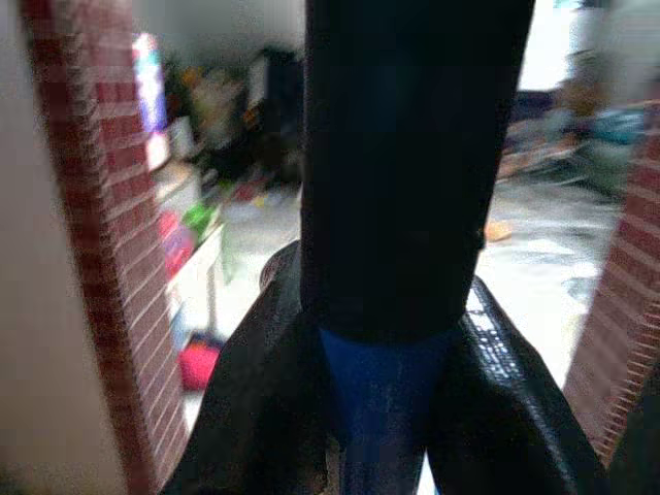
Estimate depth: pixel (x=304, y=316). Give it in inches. 2.5 inches
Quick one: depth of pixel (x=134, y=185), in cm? 71.7 centimetres
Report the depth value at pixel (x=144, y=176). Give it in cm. 75.4 centimetres
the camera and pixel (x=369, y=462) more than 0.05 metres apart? Yes
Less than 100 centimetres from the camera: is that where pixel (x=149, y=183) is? Yes
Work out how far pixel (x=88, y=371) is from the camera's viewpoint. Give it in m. 0.753 metres
